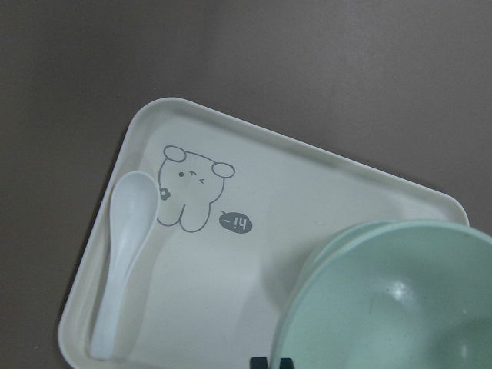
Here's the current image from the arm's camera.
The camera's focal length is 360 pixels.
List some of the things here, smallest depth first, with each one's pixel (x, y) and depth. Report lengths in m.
white spoon: [134, 201], 0.265 m
white tray: [248, 204], 0.295 m

